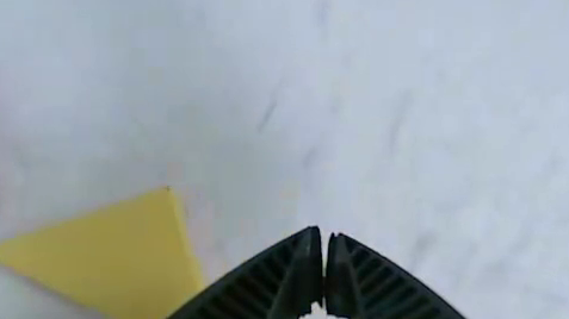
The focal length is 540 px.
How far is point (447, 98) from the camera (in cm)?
22.2
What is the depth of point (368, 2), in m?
0.232
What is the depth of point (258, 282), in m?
0.111
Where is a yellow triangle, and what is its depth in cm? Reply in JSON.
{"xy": [119, 260], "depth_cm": 19.5}
